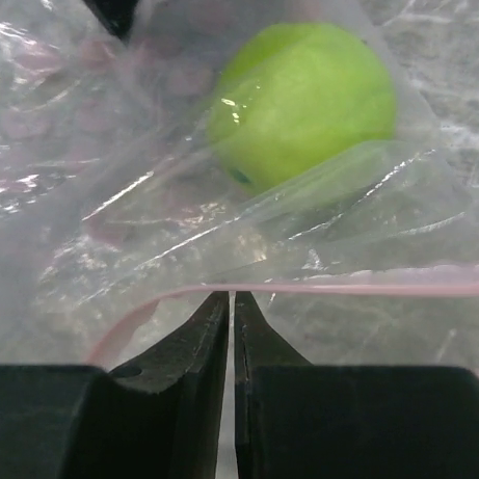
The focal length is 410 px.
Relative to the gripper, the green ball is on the right.
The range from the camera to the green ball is 15.5 cm.
